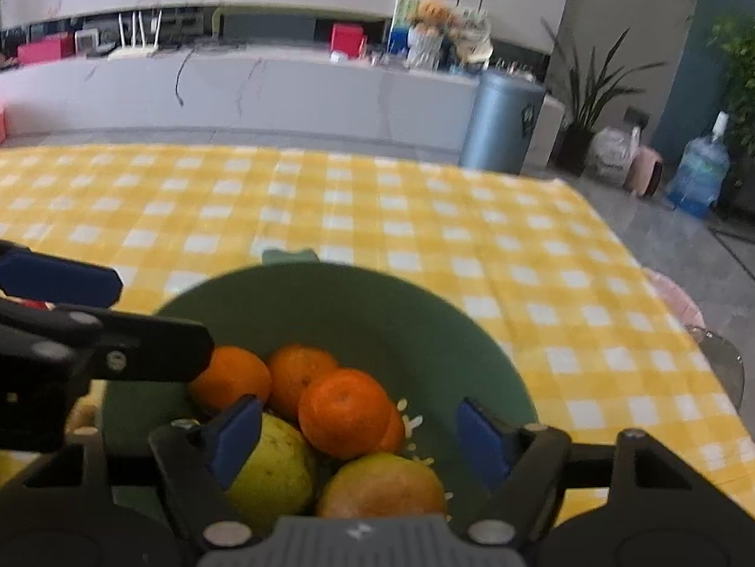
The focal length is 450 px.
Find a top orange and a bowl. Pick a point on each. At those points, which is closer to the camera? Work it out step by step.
Top orange: pixel (345, 412), depth ≈ 19.5 cm
Bowl: pixel (342, 302), depth ≈ 26.2 cm
Comparison: 19.5 < 26.2
Closer to the camera: top orange
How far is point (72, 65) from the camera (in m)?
1.342
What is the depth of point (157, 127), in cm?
156.6
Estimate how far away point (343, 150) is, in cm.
163.7
